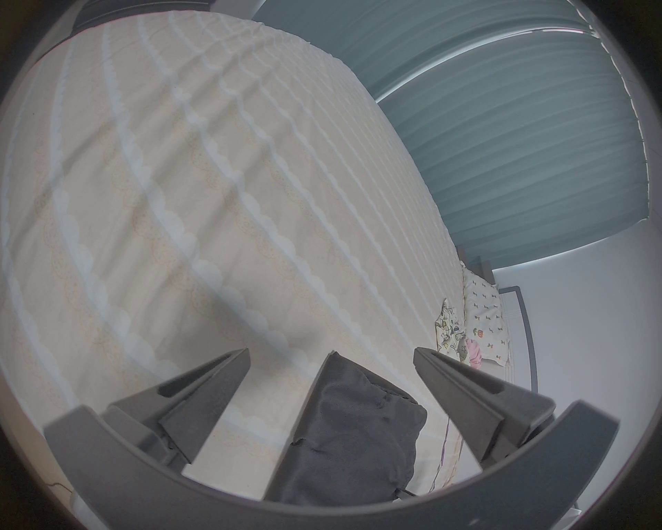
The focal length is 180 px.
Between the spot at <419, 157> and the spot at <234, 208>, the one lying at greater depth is the spot at <419, 157>.
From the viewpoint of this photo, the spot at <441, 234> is 35.2 in away.
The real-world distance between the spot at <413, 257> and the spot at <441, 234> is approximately 24.2 in.
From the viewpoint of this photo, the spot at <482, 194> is 42.5 in away.
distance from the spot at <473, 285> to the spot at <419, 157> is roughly 40.7 in
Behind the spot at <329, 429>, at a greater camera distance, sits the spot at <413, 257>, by 12.2 in.
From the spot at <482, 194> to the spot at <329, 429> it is 65.9 in.
